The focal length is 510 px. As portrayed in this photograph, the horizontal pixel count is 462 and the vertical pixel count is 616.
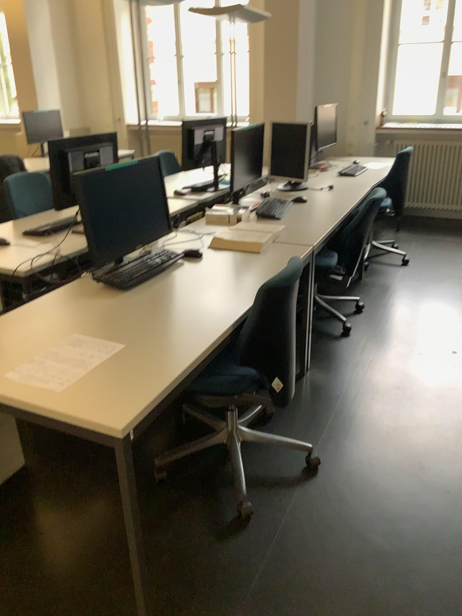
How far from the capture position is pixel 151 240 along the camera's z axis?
2330mm

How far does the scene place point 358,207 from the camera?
3439mm

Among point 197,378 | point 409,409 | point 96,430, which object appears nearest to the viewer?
point 96,430

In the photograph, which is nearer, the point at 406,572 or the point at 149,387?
the point at 149,387

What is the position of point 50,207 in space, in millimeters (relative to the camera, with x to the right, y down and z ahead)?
(-1271, -668, 3629)

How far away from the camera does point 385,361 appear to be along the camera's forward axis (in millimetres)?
2992

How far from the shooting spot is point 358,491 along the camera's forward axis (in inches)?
79.7

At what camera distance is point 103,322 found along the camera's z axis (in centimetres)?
185

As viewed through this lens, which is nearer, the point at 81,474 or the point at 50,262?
the point at 81,474

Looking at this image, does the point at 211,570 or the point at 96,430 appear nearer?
the point at 96,430

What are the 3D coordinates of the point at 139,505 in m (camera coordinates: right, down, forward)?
(-0.35, 0.79, 1.99)

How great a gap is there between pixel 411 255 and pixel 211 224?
96.5 inches

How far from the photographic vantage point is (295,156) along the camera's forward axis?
3.94 metres

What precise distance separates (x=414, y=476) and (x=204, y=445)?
2.84 ft

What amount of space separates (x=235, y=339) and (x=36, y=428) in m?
1.09

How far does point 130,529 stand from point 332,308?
2.45 meters

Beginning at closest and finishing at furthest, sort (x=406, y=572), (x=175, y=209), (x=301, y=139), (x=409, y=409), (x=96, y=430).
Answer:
(x=96, y=430) < (x=406, y=572) < (x=409, y=409) < (x=175, y=209) < (x=301, y=139)

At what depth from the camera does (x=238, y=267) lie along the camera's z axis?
2375 millimetres

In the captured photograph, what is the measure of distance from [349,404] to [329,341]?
693mm

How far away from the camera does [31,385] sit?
1.44 meters

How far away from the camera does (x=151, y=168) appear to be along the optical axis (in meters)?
2.26

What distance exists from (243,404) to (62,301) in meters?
0.82

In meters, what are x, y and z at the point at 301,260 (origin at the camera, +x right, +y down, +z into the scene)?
(0.33, -0.19, 2.39)
